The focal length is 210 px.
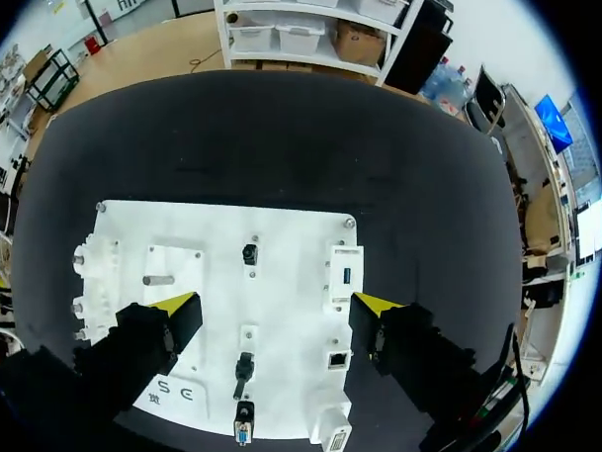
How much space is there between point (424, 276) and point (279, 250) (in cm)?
16.5

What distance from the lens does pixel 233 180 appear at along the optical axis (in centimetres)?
19.7

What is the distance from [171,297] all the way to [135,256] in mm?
59

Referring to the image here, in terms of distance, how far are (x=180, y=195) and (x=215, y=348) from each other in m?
0.154

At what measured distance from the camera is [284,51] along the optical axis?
98.9cm

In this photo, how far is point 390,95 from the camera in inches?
10.49

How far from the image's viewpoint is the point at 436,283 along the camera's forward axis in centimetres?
20.3

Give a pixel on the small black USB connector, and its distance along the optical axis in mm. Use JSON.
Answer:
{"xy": [248, 253], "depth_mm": 155}

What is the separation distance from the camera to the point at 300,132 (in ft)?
0.727

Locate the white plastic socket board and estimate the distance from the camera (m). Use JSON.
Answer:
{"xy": [296, 234], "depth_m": 0.189}

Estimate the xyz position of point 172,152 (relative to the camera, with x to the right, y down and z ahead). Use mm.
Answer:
(-145, -84, 196)

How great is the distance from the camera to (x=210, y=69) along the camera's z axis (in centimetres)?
107.3

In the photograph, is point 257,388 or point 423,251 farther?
point 423,251

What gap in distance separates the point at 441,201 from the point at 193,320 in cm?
28.9

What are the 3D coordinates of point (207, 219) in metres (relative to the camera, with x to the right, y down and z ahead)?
(-0.087, -0.006, 0.181)

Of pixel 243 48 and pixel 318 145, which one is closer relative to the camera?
pixel 318 145

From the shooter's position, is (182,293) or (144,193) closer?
(182,293)

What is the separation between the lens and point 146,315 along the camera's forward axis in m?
0.057

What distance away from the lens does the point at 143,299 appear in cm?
15.1
